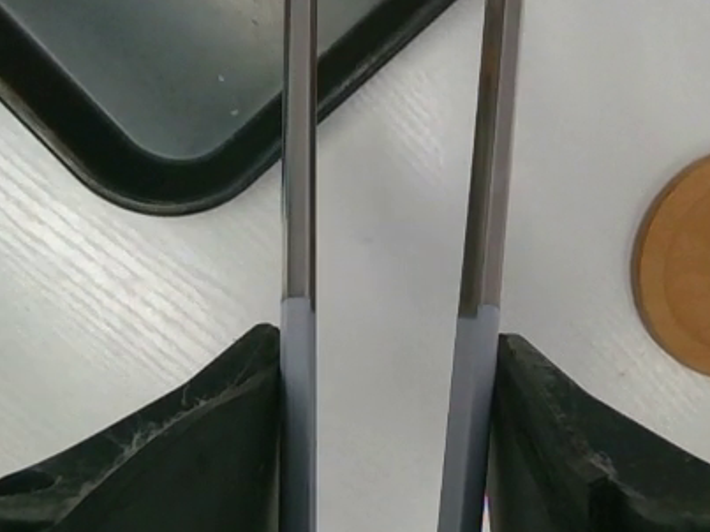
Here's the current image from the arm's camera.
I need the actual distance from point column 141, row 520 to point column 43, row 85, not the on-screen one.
distance from point column 141, row 520 to point column 43, row 85 is roughly 217 mm
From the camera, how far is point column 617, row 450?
The camera is separated from point column 617, row 450 by 82 mm.
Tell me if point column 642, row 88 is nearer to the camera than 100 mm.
Nope.
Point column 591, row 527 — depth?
Point column 591, row 527 sits 66 mm from the camera.
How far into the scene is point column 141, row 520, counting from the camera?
Along the camera's viewing axis, point column 141, row 520 is 63 mm out.
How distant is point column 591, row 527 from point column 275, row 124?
The segment joining point column 275, row 124 and point column 591, row 527 has a length of 206 mm.
